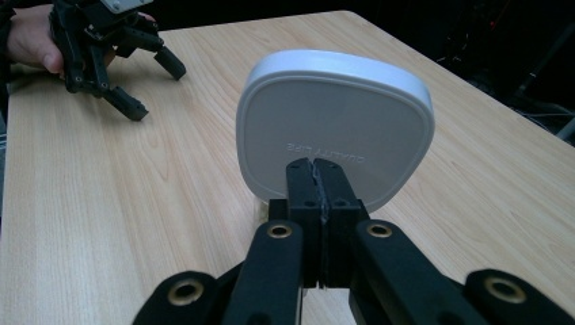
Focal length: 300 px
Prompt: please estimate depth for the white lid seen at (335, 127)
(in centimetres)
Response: 12.3 centimetres

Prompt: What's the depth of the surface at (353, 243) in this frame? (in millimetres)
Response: 72 millimetres

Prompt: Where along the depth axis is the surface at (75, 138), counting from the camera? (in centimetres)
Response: 30.3 centimetres

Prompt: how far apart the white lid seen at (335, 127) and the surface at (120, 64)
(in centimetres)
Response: 39.6 centimetres

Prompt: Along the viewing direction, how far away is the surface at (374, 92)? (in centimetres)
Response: 10.4 centimetres

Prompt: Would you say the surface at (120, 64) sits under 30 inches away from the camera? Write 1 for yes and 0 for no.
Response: 1

